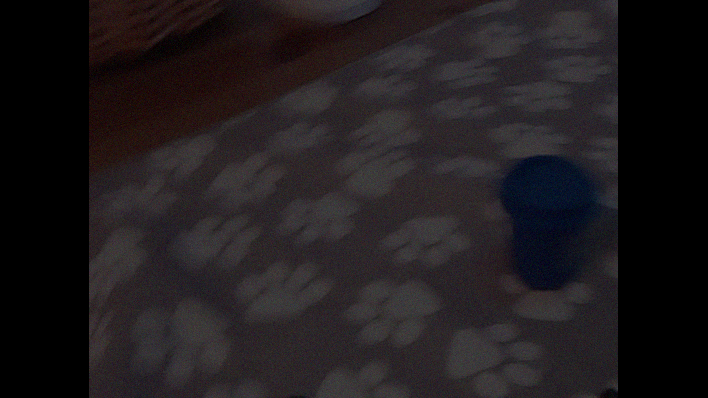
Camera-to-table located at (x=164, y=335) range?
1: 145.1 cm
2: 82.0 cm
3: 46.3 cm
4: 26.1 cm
4
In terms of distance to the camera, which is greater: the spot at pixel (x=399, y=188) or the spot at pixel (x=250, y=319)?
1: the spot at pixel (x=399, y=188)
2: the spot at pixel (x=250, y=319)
1
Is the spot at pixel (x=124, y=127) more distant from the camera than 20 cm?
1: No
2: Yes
2
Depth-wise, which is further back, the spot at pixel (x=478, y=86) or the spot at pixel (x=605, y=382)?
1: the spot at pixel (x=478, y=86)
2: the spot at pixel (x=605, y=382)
1
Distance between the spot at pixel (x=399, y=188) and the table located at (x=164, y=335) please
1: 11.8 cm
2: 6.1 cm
1
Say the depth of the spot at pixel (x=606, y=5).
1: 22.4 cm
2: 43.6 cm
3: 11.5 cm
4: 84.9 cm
2
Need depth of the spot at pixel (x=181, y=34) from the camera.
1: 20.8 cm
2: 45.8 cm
2
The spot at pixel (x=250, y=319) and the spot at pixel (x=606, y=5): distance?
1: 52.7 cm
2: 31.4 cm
2
